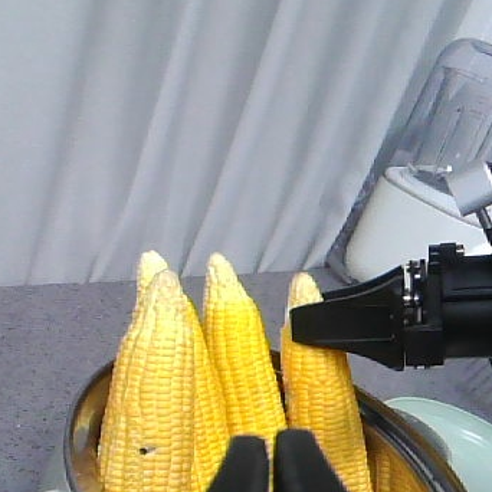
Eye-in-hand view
Q1. Along the approach direction, how far must the gripper still advance to reach the corn seen at (146, 476)? Report lengths in cm.
A1. Approx. 20.3 cm.

Q2. Should the end effector go left or right so it's aligned with the corn seen at (146, 476)?
A2. Left.

